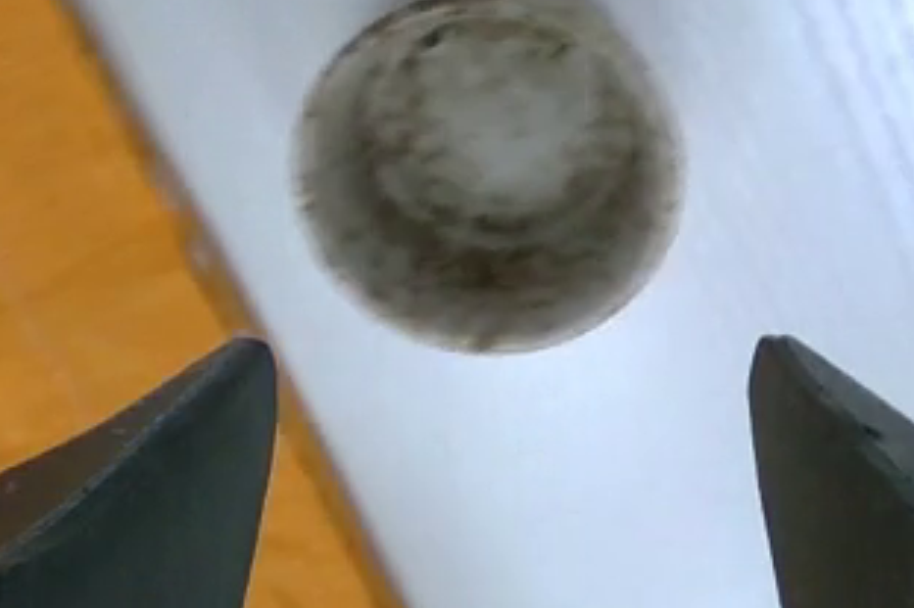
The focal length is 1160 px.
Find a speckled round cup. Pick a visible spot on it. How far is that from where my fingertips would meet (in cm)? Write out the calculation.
Where the fingertips would meet: pixel (508, 354), depth: about 14.9 cm
Speckled round cup: pixel (489, 145), depth: about 24.4 cm
Forward = object depth - fingertip depth = 24.4 - 14.9 = 9.5 cm
Right of the fingertips: about -0.6 cm
Down from the fingertips: about -3.1 cm
Straight-line distance = sqrt(forward^2 + right^2 + down^2) = sqrt(9.5^2 + (-0.6)^2 + (-3.1)^2) = 10.0 cm
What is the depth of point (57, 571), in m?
0.08
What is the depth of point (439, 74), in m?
0.24
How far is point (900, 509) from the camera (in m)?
0.09
